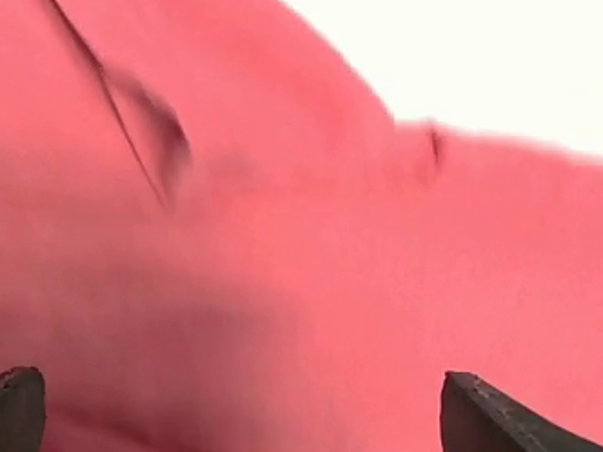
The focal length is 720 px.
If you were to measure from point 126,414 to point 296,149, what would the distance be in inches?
4.37

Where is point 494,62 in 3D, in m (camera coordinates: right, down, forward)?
(0.068, -0.057, 0.264)

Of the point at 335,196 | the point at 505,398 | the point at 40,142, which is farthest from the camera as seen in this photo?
the point at 335,196

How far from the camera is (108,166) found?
0.234 metres

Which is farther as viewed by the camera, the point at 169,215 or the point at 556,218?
the point at 556,218

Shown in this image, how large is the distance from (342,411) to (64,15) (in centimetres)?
16.8

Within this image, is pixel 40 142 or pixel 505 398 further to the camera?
pixel 40 142

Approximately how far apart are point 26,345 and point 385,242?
131 mm

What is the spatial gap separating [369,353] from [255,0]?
13.0 centimetres

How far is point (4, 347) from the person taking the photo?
23.2 cm

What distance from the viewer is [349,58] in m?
0.250

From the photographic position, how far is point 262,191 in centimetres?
24.8

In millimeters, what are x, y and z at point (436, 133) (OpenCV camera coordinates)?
(48, -32, 262)

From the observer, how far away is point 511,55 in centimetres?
26.5

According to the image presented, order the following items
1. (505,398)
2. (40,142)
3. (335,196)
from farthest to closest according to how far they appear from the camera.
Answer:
(335,196), (40,142), (505,398)

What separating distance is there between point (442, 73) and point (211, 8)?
83 mm

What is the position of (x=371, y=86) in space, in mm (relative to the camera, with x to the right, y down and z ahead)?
(24, -47, 254)

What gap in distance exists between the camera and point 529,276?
0.920 feet

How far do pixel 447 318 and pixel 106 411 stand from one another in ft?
0.432

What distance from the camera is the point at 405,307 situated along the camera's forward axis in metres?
0.268

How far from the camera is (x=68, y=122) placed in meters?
0.229

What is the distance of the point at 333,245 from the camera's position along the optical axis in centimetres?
25.7
